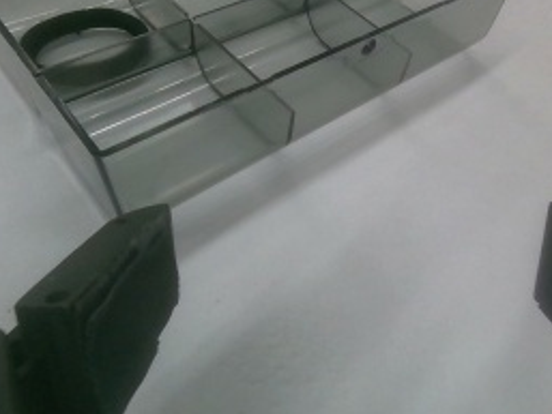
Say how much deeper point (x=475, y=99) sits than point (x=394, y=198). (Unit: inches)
1.4 inches
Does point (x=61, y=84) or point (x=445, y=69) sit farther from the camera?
point (x=445, y=69)
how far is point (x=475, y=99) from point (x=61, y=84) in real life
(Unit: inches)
6.6 inches
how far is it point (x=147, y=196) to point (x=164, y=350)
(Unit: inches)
1.7 inches
